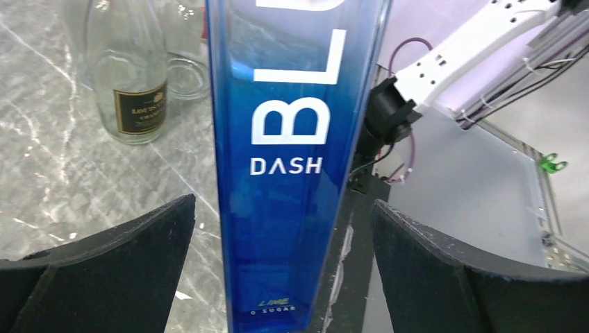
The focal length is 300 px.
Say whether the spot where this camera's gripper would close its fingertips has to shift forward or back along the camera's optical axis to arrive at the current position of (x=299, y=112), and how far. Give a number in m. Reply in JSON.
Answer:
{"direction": "back", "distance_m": 0.036}

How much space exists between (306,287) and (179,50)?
46.3 cm

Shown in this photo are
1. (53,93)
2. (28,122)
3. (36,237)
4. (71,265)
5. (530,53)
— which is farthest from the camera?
(530,53)

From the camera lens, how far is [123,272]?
0.288ft

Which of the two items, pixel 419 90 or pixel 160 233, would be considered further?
pixel 419 90

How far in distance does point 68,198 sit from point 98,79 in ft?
0.487

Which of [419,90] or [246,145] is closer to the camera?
[246,145]

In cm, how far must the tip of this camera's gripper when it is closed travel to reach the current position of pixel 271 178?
2.4

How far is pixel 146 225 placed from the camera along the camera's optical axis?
0.103 metres

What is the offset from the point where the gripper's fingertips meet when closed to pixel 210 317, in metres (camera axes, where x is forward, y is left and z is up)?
(0.199, 0.091, -0.157)

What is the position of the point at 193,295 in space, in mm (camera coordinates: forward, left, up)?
(353, 119, -150)

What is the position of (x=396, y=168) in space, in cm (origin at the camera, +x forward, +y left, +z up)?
(58.6, -20.2, 0.0)

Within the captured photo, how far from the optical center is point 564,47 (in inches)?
22.03

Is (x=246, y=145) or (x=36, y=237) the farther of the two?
(x=36, y=237)

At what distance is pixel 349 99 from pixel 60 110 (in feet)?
1.482

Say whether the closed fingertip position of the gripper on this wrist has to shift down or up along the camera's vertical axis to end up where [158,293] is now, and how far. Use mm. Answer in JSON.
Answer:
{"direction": "down", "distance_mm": 29}

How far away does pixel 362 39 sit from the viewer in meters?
0.100

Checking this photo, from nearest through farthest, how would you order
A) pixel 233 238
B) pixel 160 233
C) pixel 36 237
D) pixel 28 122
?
pixel 160 233
pixel 233 238
pixel 36 237
pixel 28 122

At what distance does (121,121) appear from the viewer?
36.7cm

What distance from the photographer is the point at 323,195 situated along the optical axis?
133 millimetres

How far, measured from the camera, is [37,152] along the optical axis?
1.208 ft

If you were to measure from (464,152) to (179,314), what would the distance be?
67.1 centimetres

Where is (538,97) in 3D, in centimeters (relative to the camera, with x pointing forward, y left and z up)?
(72.8, -60.2, 17.5)

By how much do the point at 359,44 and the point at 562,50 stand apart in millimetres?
696

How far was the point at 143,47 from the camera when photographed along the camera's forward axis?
0.307 m

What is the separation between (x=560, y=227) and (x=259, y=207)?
85.2 centimetres

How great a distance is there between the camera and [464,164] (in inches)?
26.55
